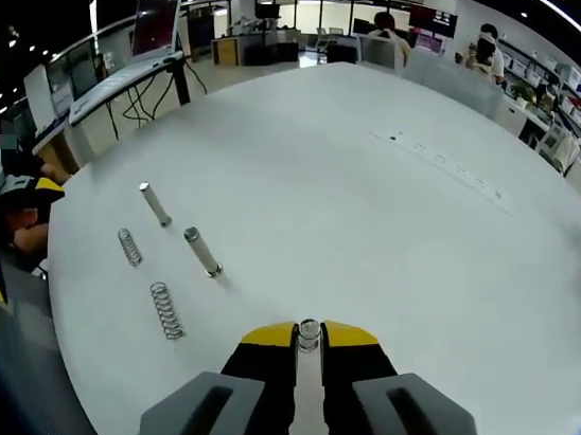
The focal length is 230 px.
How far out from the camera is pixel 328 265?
197 millimetres

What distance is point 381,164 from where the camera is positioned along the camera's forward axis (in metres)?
0.300

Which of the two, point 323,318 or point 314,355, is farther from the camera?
point 323,318

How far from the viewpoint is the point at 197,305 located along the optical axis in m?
0.172

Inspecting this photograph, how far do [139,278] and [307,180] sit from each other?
0.225 metres

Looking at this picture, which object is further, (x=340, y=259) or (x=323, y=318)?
(x=340, y=259)

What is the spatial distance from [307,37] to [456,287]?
5.525 meters

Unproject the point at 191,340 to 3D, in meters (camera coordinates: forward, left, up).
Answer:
(0.151, 0.083, -0.099)

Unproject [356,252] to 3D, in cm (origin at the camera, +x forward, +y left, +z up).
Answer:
(20.4, -6.3, -3.3)

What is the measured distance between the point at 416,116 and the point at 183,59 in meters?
0.546

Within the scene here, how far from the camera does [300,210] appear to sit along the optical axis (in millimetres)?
242

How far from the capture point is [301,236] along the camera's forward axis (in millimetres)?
218

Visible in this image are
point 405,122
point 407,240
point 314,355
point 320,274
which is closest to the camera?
point 314,355

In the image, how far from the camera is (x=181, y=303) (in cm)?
17.3

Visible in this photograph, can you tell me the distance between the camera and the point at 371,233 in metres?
0.219

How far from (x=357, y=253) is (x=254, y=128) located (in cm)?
28.6

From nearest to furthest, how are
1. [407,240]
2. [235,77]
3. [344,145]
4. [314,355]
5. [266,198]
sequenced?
[314,355]
[407,240]
[266,198]
[344,145]
[235,77]

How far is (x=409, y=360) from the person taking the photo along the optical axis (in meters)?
0.133

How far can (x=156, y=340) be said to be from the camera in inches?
5.83

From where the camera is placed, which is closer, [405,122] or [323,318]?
[323,318]

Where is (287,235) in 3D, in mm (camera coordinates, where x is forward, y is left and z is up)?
(220, 3, -18)

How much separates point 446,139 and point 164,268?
544mm

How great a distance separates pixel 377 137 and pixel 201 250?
1.102 feet
